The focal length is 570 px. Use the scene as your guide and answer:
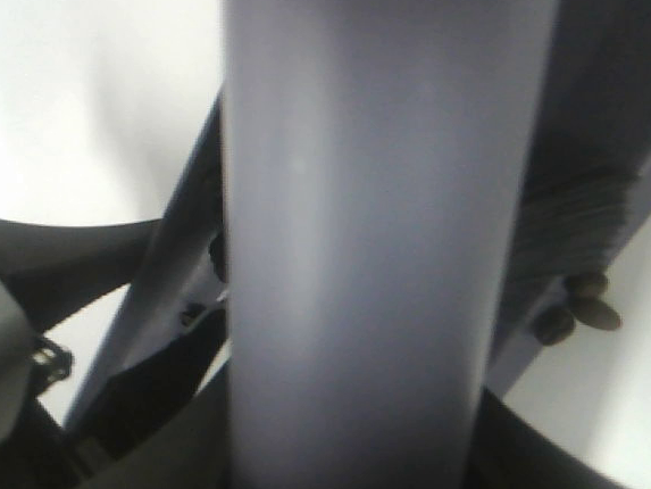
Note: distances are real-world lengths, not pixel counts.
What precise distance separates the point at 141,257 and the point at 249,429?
139 mm

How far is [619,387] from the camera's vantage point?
15.3 centimetres

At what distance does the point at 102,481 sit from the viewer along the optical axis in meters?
0.069

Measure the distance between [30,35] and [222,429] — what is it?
0.247 m

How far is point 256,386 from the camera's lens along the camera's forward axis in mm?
75

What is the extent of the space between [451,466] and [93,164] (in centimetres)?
24.3

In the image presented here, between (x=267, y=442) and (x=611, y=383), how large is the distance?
0.382 ft

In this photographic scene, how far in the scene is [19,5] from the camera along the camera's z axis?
256 millimetres

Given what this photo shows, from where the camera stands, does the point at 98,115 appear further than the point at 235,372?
Yes

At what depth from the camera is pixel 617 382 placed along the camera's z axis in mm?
153

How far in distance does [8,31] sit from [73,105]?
47 mm

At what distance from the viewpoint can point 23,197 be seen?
308 millimetres

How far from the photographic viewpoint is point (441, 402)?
7.3cm

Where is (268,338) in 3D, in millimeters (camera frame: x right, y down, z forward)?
(-7, 12, 72)

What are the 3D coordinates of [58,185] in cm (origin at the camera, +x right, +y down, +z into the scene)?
(-13.4, -3.0, 29.0)

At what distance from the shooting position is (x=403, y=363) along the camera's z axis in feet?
0.228

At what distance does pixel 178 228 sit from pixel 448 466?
14.5 cm

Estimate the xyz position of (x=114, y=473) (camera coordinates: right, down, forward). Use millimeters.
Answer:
(-26, 28, 71)

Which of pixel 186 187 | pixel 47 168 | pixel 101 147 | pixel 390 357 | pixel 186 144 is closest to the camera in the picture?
pixel 390 357

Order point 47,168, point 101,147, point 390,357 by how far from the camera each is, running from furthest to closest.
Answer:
point 47,168 → point 101,147 → point 390,357

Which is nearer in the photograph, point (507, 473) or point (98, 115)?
point (507, 473)

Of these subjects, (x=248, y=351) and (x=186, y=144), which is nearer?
(x=248, y=351)

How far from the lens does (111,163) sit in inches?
10.43
